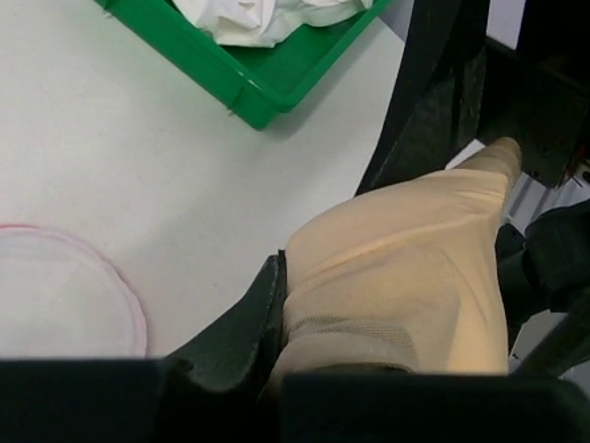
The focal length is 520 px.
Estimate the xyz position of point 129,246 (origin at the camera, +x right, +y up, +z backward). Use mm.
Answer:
(-127, -19, -408)

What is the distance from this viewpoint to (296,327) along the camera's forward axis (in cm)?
9.4

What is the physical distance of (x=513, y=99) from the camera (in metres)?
0.179

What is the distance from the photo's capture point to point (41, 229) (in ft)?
1.261

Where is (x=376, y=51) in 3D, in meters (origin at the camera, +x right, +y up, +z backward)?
(0.107, 0.222, -0.669)

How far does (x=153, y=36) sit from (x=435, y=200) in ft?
1.421

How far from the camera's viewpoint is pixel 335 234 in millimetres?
125

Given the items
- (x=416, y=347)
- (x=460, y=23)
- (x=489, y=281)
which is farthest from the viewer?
(x=460, y=23)

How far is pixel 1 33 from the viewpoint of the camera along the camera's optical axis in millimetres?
443

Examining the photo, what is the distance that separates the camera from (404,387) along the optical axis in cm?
3.3

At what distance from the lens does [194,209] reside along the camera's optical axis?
447 mm

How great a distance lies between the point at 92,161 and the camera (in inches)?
16.78

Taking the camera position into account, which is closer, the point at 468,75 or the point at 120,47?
the point at 468,75

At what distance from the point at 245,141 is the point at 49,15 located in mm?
209

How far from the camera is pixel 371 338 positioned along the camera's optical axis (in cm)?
9.0

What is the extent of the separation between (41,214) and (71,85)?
12.6 centimetres

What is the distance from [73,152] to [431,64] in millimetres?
343

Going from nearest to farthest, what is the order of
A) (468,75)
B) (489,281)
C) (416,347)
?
1. (416,347)
2. (489,281)
3. (468,75)

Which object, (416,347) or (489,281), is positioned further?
(489,281)

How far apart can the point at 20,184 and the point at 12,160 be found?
21 millimetres

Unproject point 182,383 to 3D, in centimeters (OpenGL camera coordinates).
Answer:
(-0.9, -1.2, -4.0)

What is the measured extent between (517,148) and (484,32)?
0.129 feet

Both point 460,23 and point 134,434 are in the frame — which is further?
point 460,23
